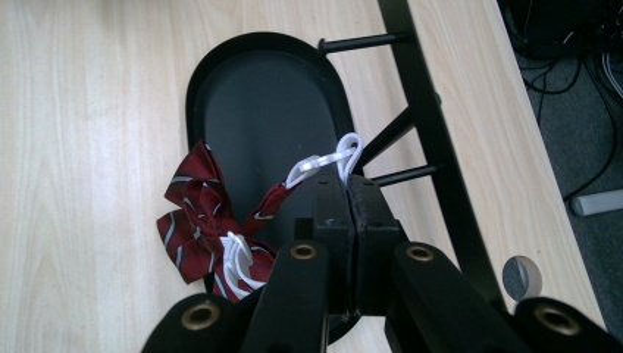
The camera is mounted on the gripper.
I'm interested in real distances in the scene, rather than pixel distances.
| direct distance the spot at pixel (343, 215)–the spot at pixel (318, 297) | 2.9 cm |
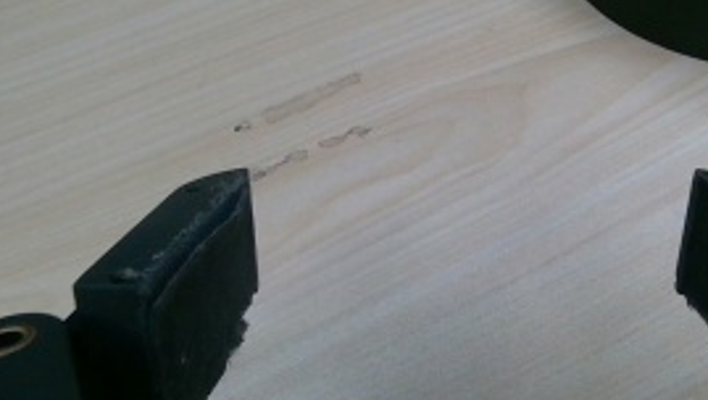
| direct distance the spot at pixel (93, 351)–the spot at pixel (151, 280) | 1.1 cm |
